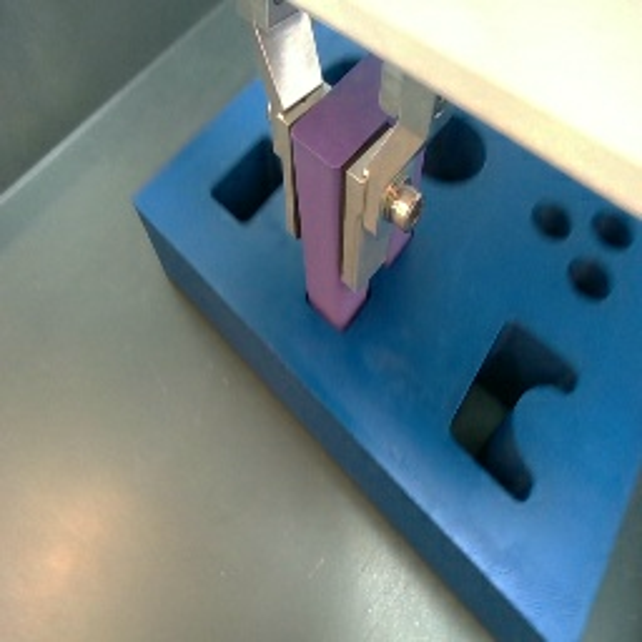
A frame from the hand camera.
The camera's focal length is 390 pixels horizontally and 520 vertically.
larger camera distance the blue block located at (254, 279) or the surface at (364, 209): blue block located at (254, 279)
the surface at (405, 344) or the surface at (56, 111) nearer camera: surface at (405, 344)
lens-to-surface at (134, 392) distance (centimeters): 20.8
